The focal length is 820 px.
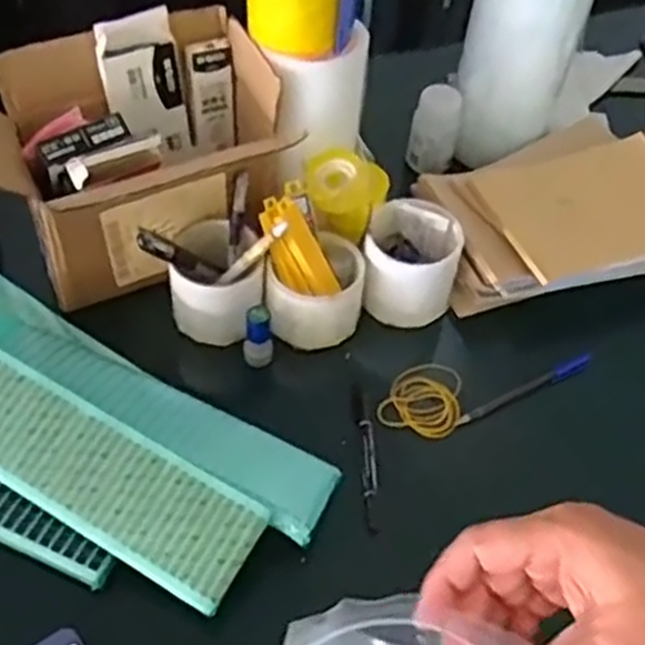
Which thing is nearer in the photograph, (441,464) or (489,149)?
(441,464)

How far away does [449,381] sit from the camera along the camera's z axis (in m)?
0.720

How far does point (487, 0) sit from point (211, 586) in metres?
0.571

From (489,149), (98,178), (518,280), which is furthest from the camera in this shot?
(489,149)

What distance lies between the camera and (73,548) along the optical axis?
0.584m

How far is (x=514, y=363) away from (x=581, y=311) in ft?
0.317

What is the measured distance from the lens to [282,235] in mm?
701

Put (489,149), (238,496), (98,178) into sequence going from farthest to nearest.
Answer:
(489,149) → (98,178) → (238,496)

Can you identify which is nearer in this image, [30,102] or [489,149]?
[30,102]

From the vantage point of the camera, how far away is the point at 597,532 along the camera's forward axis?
13.74 inches

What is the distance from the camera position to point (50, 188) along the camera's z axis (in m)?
0.662

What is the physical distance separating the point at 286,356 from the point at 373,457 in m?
0.138

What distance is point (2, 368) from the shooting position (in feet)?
2.066

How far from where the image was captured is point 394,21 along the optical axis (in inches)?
67.16

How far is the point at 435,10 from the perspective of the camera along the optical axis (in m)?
1.747

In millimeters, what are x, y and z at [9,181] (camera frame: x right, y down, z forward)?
(-242, -109, 632)

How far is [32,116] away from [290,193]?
22.9 cm

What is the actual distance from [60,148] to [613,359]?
603 millimetres

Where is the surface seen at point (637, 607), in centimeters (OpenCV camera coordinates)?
(12.5, 11.3, 33.1)

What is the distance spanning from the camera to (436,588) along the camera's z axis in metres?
0.369

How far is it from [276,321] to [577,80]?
0.561 m

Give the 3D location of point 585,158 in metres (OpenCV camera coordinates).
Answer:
(0.247, -0.154, 0.774)

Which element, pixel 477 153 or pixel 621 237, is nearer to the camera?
pixel 621 237
